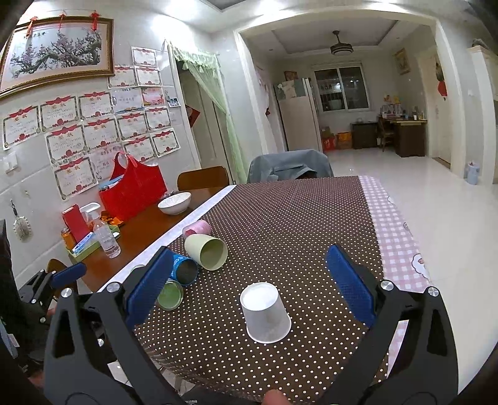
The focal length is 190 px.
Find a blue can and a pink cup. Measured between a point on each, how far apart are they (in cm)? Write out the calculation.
Blue can: at (185, 270), depth ≈ 39.0 cm
Pink cup: at (199, 226), depth ≈ 54.3 cm
Difference across the image ≈ 7.5 cm
Depth difference = 54.3 - 39.0 = 15.3 cm
Distance = sqrt(difference across the image^2 + depth difference^2) = sqrt(7.5^2 + 15.3^2) = 17.0 cm
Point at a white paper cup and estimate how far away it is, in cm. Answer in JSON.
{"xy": [268, 324], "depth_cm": 21.8}
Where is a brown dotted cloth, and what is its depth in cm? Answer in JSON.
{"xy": [279, 230], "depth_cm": 53.0}
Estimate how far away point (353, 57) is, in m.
3.422
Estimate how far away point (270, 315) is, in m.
0.214
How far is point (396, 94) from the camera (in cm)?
331.3
